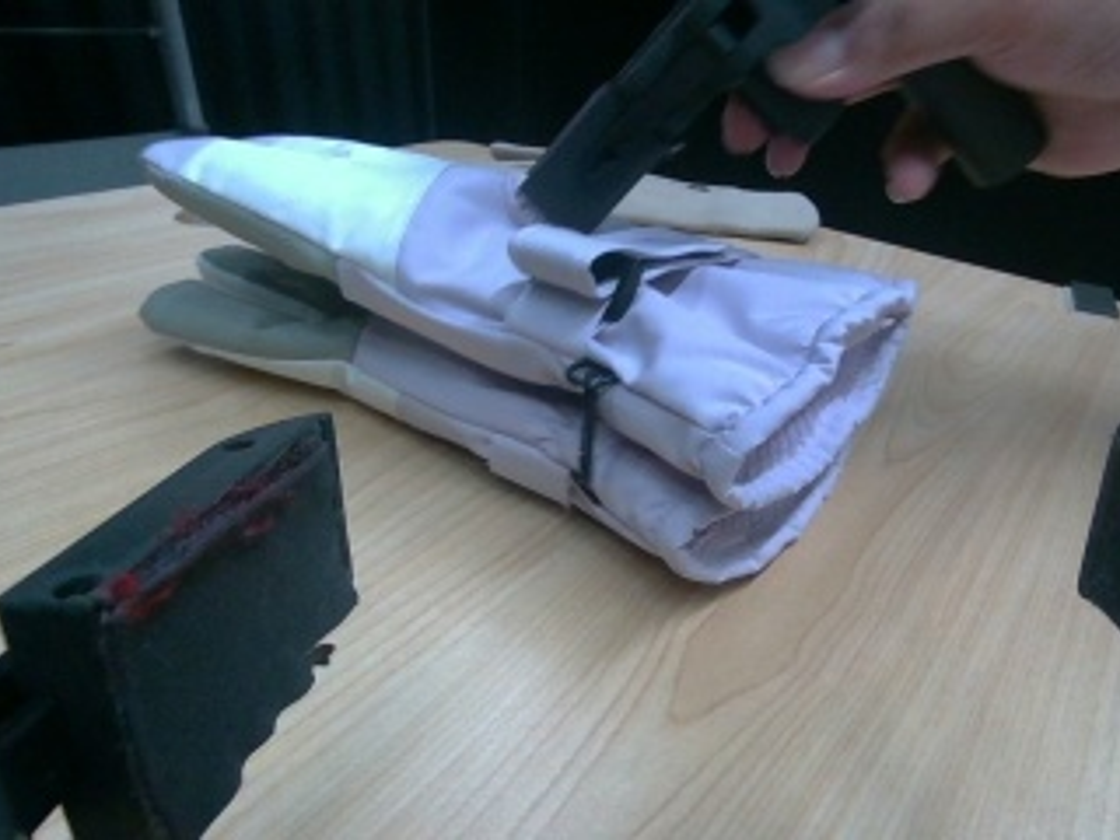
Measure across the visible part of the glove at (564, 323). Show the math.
Real size ≈ 19.9 cm
Edges: (233, 232), (873, 409)
Size in the image = √((873 − 233)² + (409 − 232)²) = 664 px
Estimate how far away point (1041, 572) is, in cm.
20.7
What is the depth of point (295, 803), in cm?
13.5
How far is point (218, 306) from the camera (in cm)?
26.2
